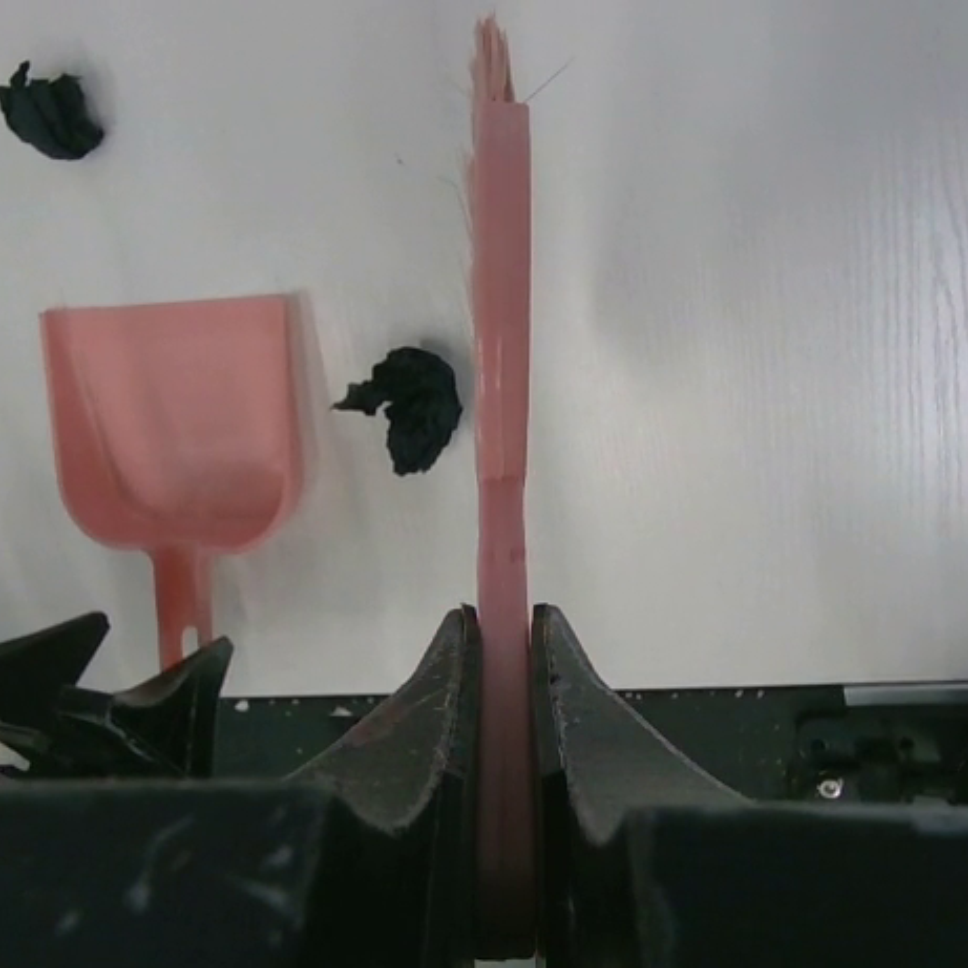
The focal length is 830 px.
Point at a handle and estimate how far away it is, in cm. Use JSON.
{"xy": [181, 567], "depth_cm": 42.8}
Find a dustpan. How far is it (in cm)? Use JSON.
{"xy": [171, 397], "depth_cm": 43.4}
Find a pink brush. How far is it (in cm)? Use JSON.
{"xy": [498, 173], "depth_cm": 14.2}
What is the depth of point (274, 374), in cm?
41.5
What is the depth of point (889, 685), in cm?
39.3
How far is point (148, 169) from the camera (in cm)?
39.7
